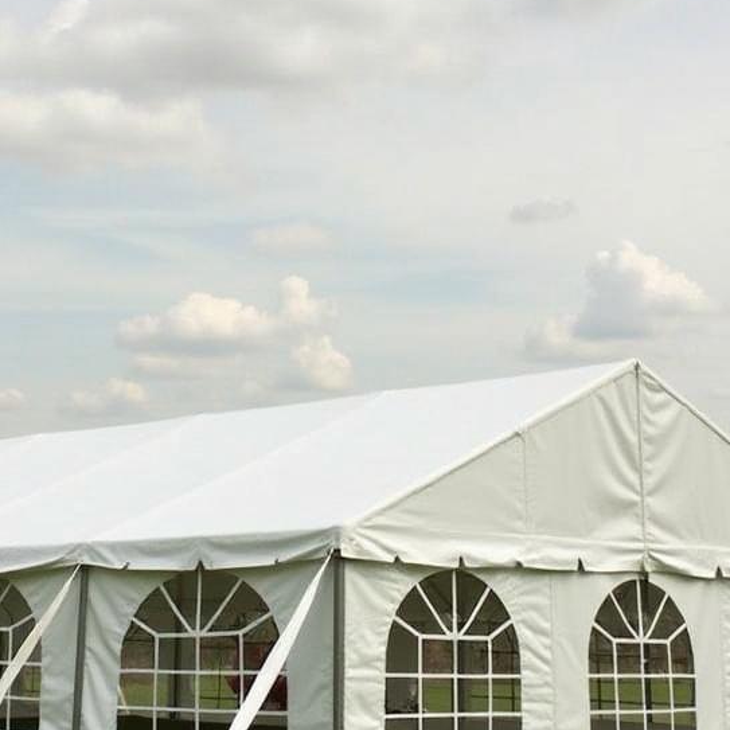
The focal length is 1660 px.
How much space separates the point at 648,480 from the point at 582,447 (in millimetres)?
880

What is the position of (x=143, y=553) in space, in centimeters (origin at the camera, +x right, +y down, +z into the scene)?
(-185, 157, 1385)

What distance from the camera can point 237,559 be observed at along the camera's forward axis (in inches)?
519

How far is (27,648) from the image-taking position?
13770mm

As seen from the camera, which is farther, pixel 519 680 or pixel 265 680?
pixel 519 680

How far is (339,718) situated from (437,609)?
2251mm

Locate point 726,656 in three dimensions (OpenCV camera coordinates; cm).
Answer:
(335, 270, 1603)

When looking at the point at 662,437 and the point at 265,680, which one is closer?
the point at 265,680

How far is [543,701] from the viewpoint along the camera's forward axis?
46.6ft

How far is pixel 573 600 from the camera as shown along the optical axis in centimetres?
1469

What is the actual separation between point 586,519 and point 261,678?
13.6 feet

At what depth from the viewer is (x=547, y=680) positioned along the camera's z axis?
14.3 m

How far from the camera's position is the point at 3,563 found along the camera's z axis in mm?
15034

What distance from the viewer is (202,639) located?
1410cm

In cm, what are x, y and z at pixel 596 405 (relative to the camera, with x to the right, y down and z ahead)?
(210, 36, 1541)

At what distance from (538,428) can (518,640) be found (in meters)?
1.87

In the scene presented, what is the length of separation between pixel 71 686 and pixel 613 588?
4.85 meters

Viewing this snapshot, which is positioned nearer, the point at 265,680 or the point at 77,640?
the point at 265,680

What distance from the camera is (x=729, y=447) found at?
16639 millimetres

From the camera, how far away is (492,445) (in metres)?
14.3

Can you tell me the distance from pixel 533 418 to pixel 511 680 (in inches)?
88.2
